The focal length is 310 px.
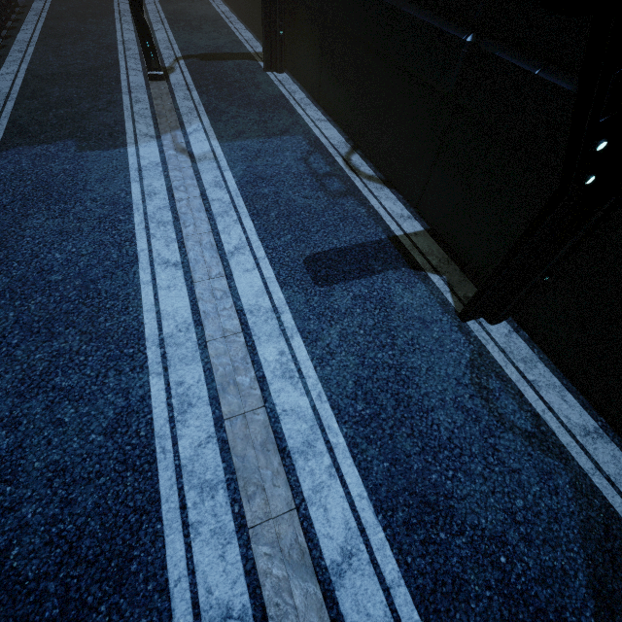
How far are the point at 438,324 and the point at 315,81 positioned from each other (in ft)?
30.7

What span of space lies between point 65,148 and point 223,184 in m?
4.13

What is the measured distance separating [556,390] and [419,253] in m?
3.25

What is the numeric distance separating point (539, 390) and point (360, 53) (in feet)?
27.5

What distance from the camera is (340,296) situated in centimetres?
548

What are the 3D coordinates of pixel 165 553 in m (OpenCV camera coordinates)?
(-1.51, 2.52, 3.23)

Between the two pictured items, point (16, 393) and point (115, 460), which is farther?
point (16, 393)

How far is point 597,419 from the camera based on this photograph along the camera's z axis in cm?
448

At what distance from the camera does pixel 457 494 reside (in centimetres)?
377

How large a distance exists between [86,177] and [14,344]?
14.3ft

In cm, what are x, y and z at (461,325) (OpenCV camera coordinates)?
(256, 24, 531)

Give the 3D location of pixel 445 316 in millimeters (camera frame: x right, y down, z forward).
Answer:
(2338, 93, 5402)

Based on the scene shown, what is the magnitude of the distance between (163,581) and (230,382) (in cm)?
214

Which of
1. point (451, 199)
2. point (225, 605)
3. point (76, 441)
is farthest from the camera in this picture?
point (451, 199)

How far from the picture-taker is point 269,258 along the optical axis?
5.92 meters

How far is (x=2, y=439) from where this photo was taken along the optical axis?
374 cm

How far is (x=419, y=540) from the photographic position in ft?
11.4

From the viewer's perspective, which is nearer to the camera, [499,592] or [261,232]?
[499,592]

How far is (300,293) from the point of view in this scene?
545 cm

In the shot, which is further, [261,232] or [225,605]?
[261,232]

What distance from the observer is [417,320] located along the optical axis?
530cm

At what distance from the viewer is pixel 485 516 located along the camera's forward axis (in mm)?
3652

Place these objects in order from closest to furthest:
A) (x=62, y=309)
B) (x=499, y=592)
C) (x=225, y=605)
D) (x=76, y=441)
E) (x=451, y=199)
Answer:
(x=225, y=605), (x=499, y=592), (x=76, y=441), (x=62, y=309), (x=451, y=199)
